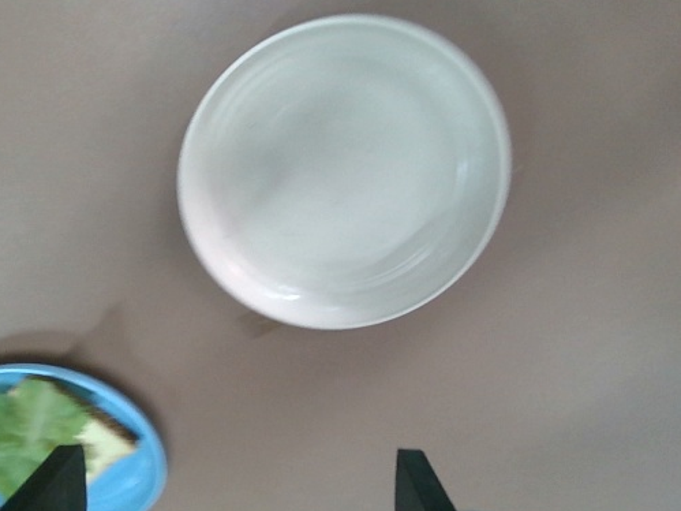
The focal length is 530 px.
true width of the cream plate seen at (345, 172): 20.0 cm
